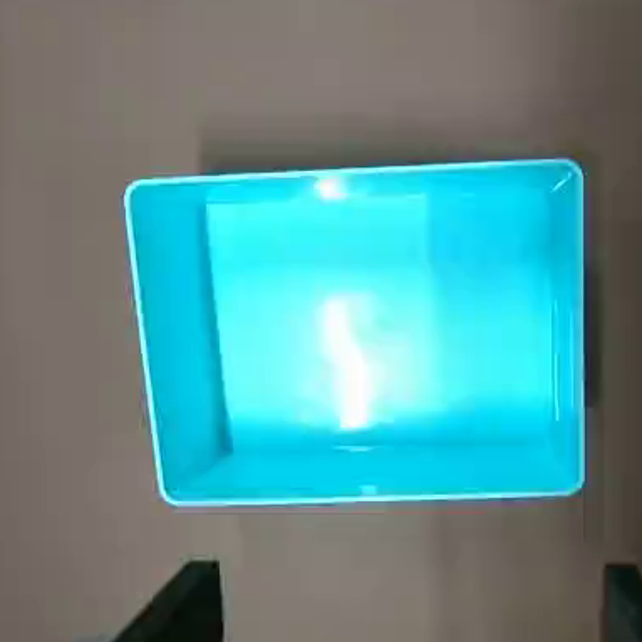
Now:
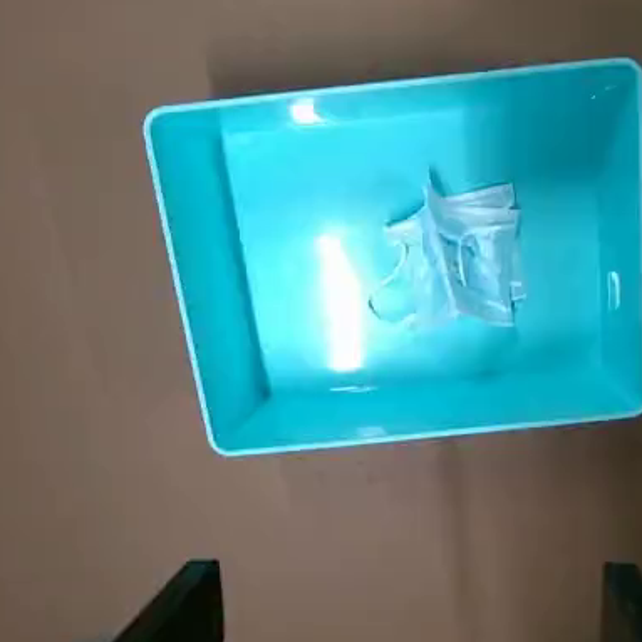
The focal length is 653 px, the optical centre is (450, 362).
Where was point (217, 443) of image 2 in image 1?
[167, 493]
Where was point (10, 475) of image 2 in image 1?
out of view
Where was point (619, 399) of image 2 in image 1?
[558, 478]
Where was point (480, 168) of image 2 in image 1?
[441, 249]
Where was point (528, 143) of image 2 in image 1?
[488, 229]
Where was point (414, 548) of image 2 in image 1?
[361, 615]
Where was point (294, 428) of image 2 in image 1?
[245, 484]
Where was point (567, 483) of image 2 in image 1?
[515, 559]
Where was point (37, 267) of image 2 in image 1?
[25, 316]
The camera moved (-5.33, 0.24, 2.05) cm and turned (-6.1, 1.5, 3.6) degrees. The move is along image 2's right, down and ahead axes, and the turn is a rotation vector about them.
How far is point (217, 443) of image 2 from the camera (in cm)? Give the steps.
In image 1: (167, 493)
Lens distortion: small
With the camera's turn undone = (167, 493) rotated by (6.1, -1.5, -3.6) degrees = (158, 441)
Parallax in x = 158 - 217 = -59 px
Pixels from centre = 158 - 450 = -292 px
Depth = (focal length × move right - pixels from centre × move ahead) / parallax = (653 × (-5.33) - (-292) × 2.05) / (-59) = (-3480.49 - (-598.6)) / (-59) = -2881.89 / (-59) = 48.8 cm
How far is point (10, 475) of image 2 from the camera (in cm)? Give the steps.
In image 1: out of view, so can't triangulate
Estimated depth ≈ 58.5 cm
